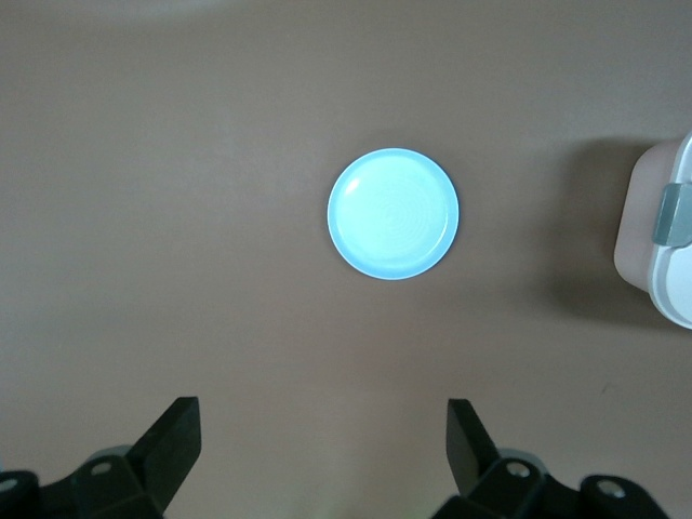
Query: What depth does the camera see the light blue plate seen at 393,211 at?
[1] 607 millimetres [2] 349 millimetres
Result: [1] 607 millimetres
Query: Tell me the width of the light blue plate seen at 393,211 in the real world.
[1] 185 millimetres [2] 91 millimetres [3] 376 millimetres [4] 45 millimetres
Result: [1] 185 millimetres
